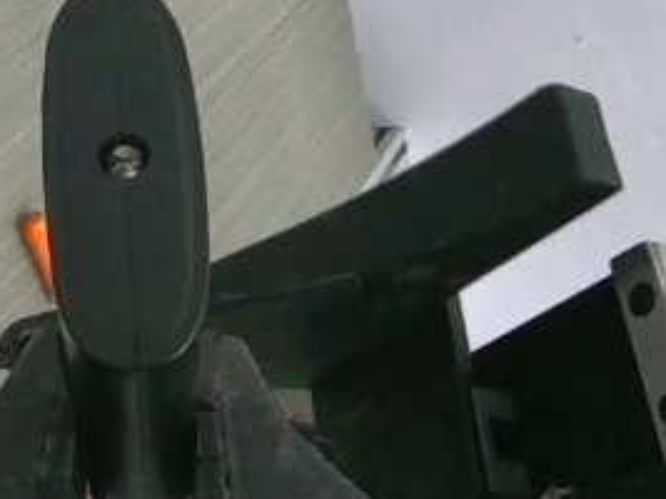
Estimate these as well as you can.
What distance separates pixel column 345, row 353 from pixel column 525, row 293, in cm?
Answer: 61.7 cm.
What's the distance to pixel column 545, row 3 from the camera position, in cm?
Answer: 70.5 cm.
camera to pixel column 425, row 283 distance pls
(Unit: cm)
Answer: 21.1 cm.
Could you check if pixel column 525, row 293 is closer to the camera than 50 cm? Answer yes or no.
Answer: No.
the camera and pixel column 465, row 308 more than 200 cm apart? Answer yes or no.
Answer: No.
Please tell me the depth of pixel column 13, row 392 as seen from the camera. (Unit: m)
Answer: 0.109 m.
